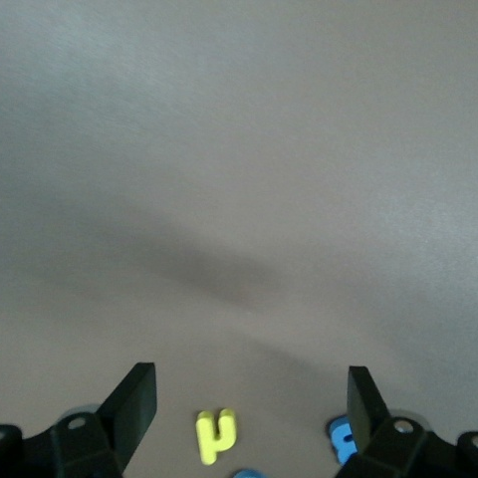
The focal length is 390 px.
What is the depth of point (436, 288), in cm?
24.1
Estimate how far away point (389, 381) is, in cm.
25.1
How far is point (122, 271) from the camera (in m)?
0.234
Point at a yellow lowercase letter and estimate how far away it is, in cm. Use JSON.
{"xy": [215, 435], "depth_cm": 25.1}
